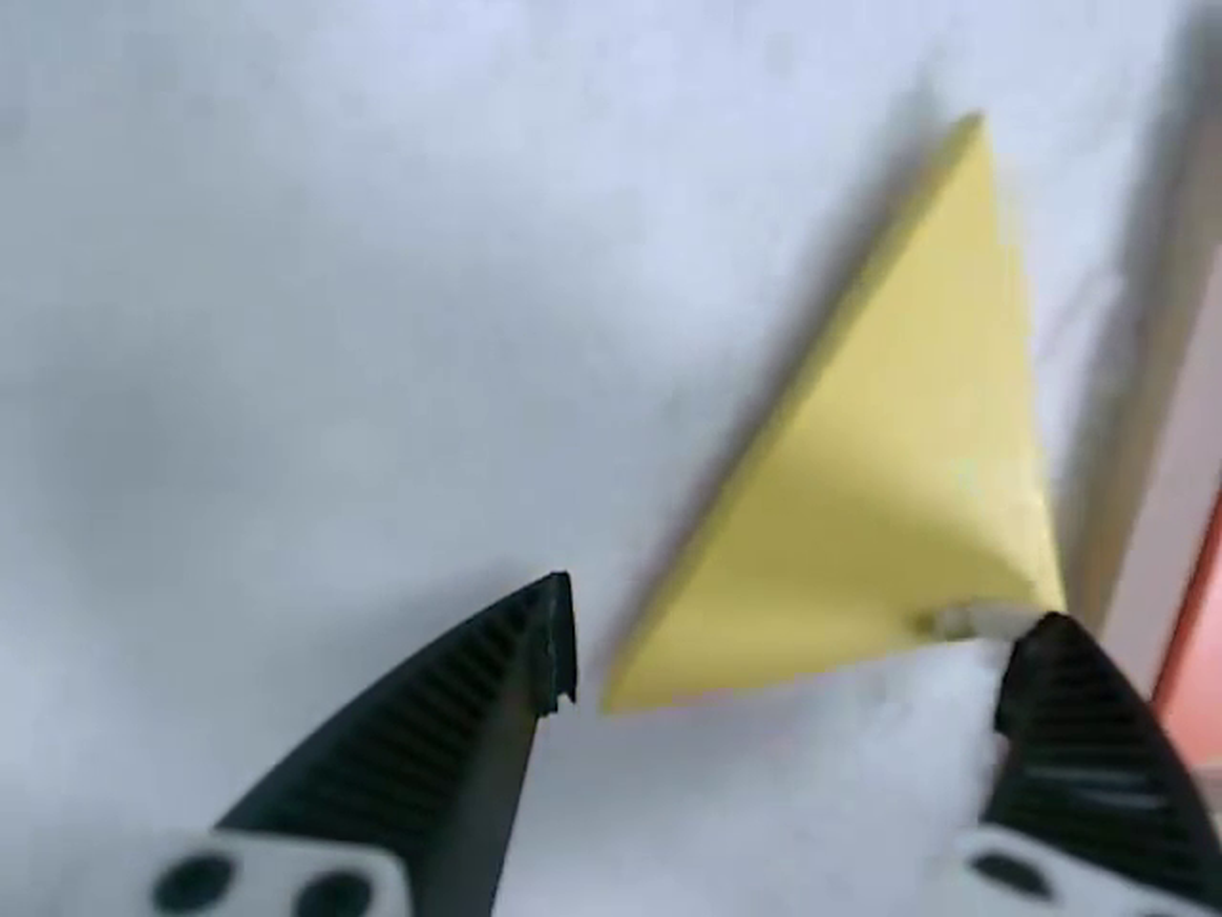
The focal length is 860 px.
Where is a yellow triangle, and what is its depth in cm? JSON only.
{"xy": [884, 505], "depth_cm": 11.8}
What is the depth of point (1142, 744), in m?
0.091
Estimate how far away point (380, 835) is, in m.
0.080
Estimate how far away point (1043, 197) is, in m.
0.104
